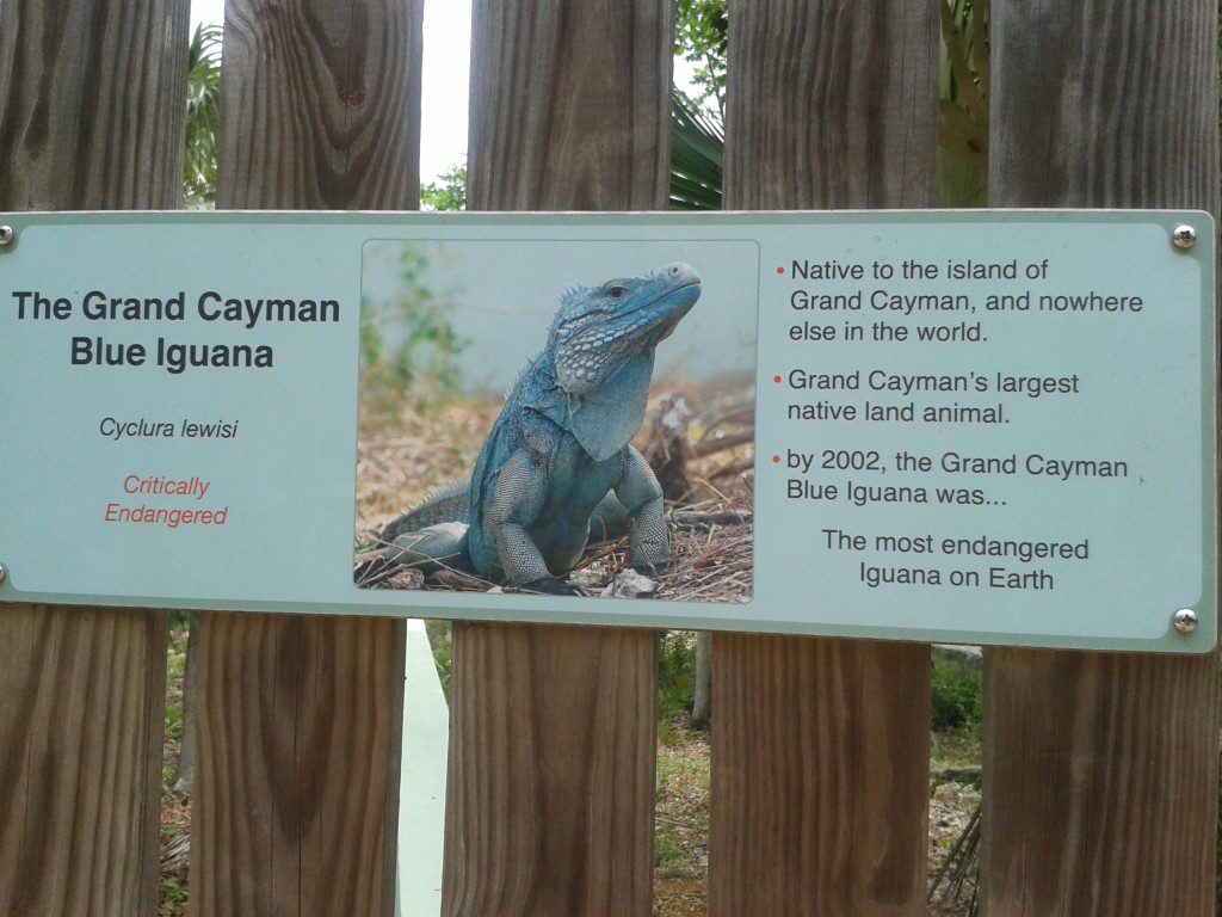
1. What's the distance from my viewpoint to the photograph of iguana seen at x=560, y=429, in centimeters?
Maybe 90.8 cm.
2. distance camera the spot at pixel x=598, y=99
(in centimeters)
I'd estimate 92.1 cm.
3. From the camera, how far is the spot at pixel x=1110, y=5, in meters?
About 0.896 m from the camera.
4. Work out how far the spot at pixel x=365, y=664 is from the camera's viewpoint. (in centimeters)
Roughly 91.9 cm.
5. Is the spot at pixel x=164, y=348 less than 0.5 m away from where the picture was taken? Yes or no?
No.
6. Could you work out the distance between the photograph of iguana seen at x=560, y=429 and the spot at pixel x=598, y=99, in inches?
Estimated: 9.1 in.
